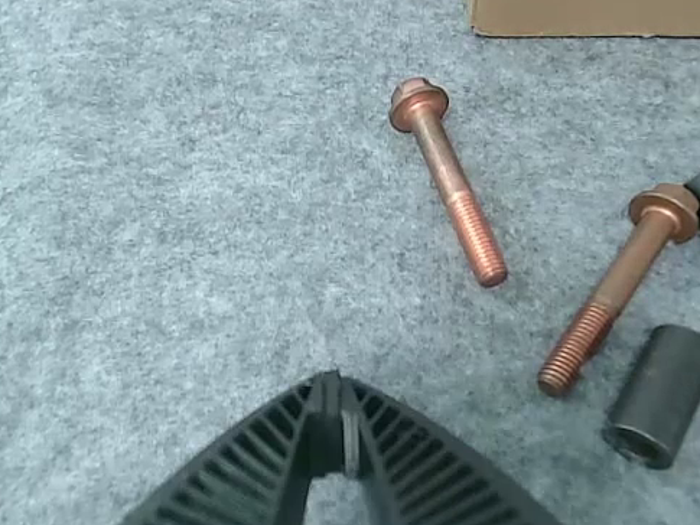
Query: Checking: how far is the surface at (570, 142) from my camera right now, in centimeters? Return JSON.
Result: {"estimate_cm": 22.3}
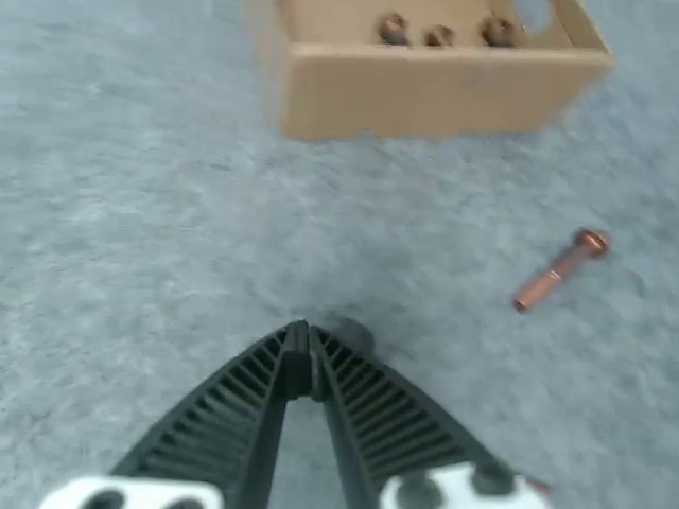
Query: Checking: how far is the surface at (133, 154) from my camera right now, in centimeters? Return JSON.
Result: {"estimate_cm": 26.5}
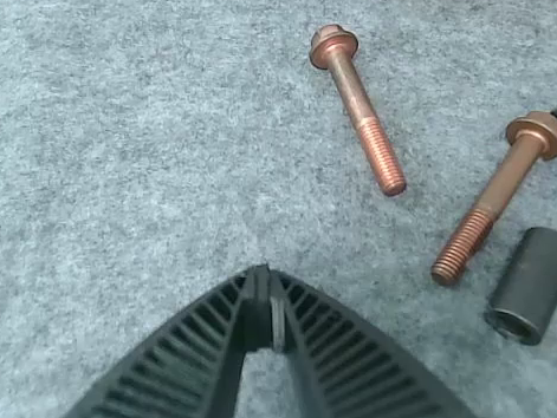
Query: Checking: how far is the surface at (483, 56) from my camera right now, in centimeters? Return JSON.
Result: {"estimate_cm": 22.5}
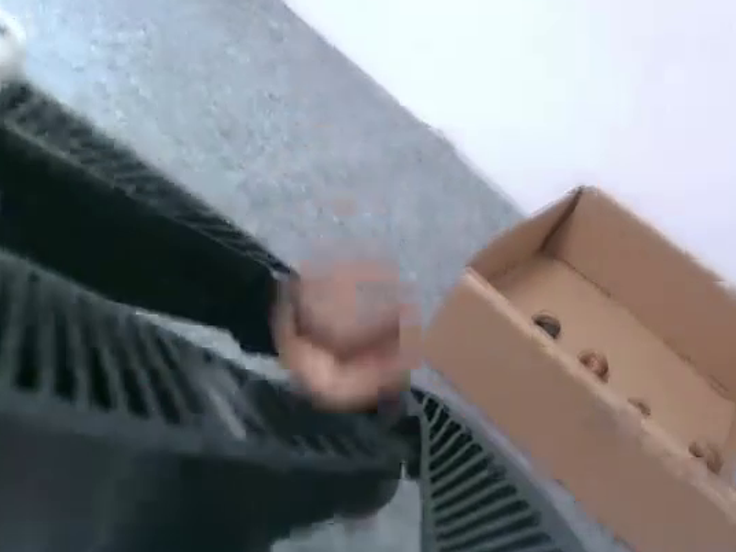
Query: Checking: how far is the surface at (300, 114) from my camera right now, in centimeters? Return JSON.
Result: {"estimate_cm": 50.0}
